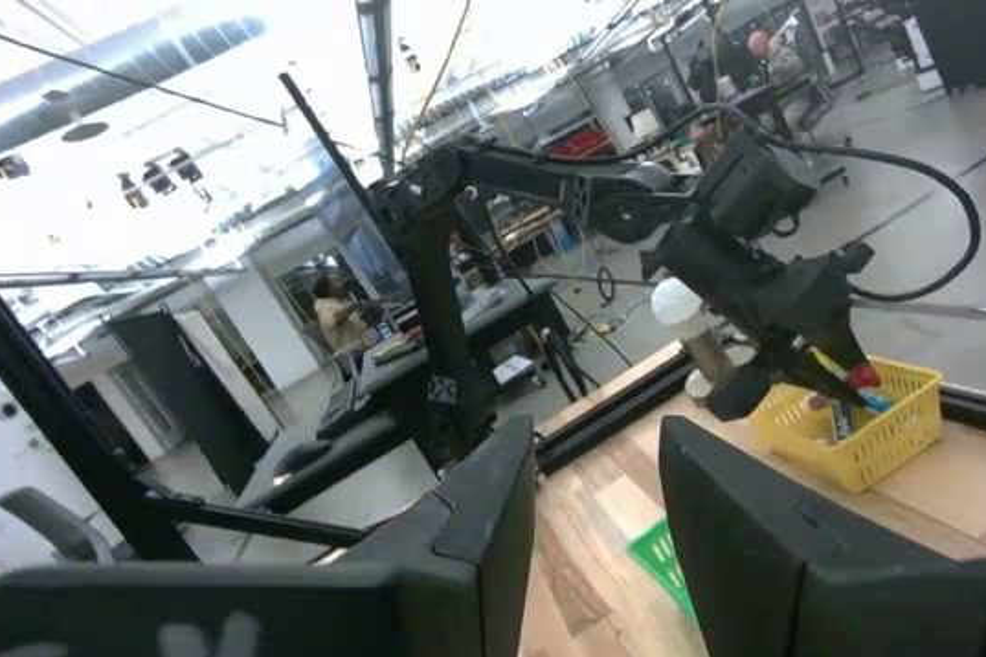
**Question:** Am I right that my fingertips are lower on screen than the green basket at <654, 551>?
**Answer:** no

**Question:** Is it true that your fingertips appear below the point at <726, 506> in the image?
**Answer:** no

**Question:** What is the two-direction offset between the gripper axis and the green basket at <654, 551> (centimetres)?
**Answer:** 8 centimetres right; 26 centimetres down

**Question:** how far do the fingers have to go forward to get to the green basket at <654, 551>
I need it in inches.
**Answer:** ~11 inches

